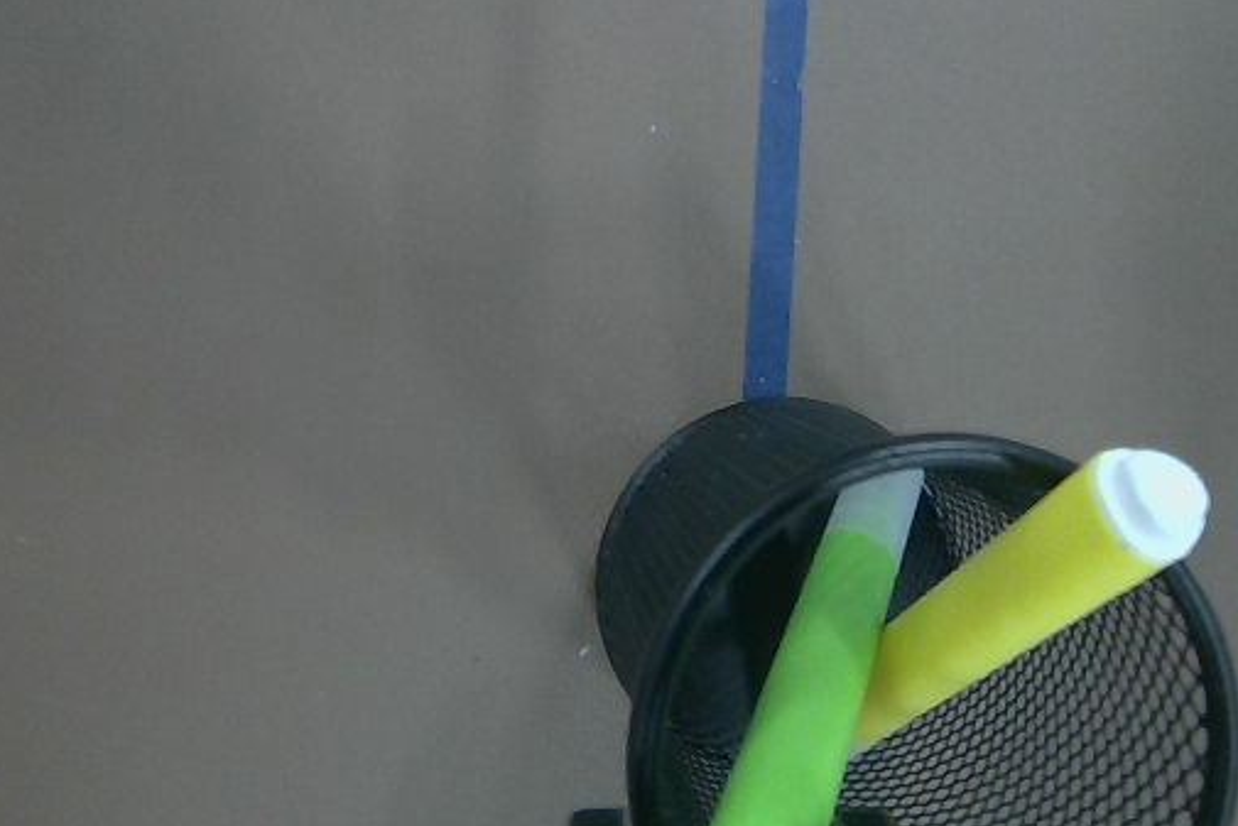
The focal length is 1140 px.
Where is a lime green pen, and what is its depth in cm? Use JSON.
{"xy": [812, 677], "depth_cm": 17.3}
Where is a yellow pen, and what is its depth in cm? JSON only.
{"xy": [1021, 604], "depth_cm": 16.0}
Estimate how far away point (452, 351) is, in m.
0.247
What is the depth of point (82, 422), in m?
0.237
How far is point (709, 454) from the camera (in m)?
0.233
